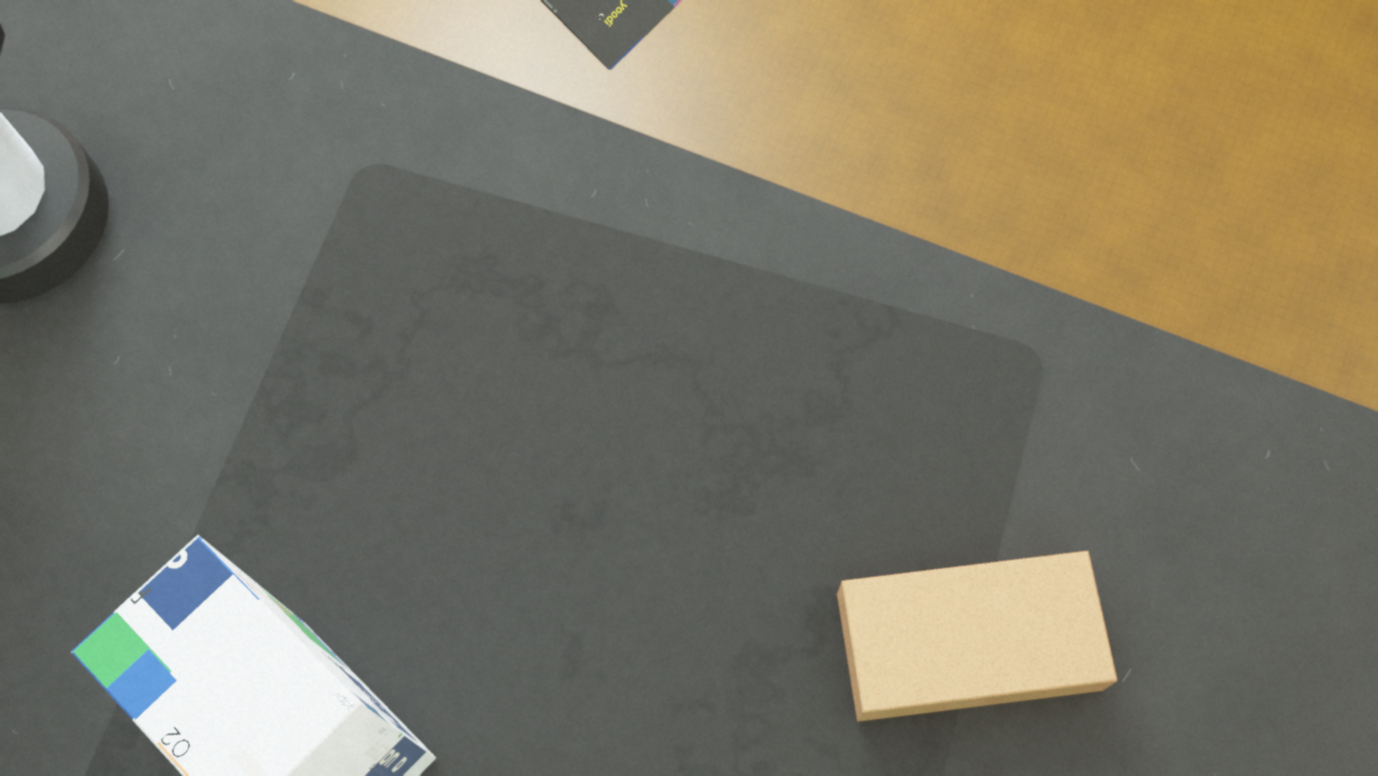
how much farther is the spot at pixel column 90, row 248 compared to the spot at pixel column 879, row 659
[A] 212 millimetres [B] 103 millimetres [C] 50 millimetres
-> B
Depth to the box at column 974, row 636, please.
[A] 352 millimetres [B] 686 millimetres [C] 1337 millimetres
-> B
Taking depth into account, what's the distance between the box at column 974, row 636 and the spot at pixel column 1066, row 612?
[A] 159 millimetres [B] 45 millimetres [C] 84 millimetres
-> B
